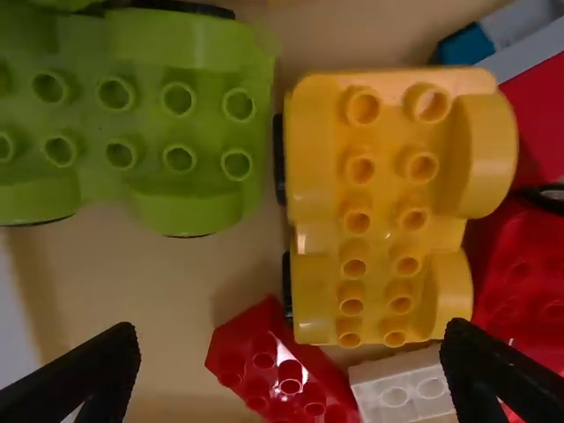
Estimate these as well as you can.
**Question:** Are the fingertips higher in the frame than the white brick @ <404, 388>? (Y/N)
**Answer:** Y.

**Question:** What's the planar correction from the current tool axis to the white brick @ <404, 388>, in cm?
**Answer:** The gripper should go 5cm right and 6cm down.

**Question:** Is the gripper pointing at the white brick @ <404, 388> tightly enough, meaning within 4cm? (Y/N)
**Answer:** N

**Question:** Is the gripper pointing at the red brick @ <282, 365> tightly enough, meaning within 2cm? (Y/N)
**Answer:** N

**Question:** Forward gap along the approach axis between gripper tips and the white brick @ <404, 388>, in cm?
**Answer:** About 3cm.

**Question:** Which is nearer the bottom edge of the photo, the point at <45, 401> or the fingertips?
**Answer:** The point at <45, 401> is nearer the bottom of the photo than the fingertips.

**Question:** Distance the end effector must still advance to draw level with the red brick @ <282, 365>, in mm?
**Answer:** Looks like 25mm.

